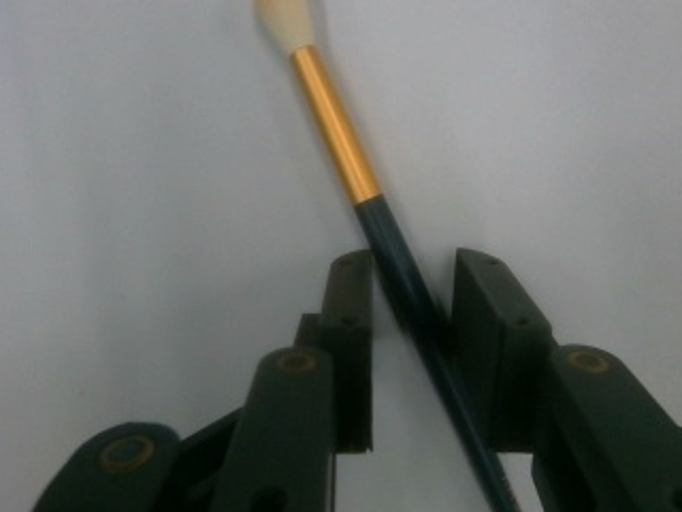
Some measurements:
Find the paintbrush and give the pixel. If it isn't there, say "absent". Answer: (337,126)
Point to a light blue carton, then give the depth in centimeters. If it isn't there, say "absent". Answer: absent
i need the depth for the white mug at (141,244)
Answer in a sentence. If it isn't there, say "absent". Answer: absent
